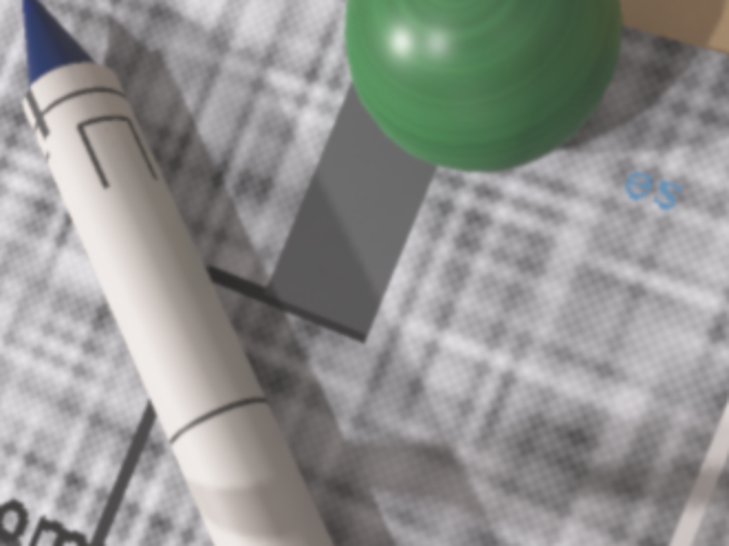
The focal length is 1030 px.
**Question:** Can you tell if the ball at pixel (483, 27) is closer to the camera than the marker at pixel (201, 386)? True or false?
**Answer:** true

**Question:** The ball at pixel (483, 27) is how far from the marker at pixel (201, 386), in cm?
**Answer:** about 6.8 centimeters

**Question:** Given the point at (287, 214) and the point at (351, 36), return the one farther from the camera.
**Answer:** the point at (287, 214)

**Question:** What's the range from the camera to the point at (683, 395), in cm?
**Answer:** about 15.3 centimeters

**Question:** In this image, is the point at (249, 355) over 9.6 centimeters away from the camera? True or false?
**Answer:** true

